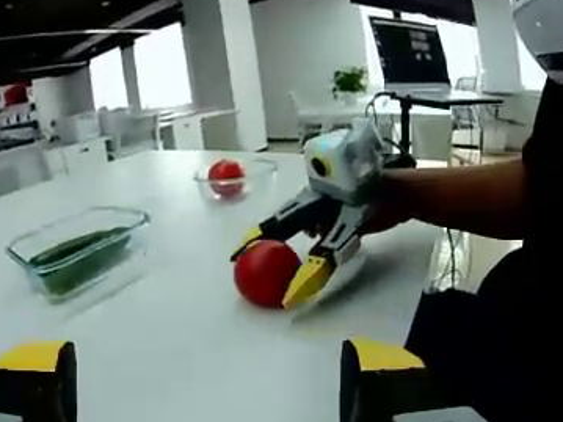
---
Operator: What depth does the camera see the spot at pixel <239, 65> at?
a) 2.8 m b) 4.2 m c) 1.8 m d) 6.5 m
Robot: b)
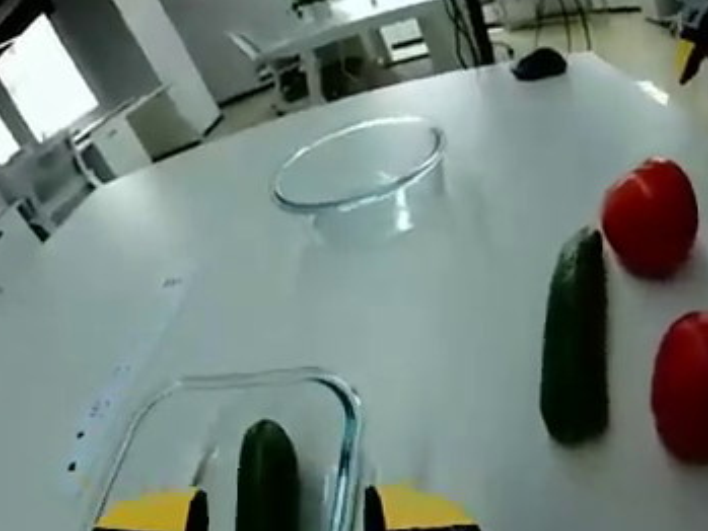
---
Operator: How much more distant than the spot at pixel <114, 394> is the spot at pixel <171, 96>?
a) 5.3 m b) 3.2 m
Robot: b)
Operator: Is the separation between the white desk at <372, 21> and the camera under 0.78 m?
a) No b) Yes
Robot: a)
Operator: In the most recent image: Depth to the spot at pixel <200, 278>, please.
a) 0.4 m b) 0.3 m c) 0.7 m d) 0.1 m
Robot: a)
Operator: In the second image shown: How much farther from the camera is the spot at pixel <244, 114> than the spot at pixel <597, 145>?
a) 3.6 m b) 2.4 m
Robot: a)
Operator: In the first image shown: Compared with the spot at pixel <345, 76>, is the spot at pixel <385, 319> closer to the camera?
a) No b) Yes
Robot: b)
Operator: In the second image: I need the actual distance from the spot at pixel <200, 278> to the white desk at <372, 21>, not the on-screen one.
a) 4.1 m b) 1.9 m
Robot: b)
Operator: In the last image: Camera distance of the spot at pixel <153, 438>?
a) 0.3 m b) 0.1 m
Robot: a)
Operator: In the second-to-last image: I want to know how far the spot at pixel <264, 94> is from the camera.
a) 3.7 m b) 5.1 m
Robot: b)
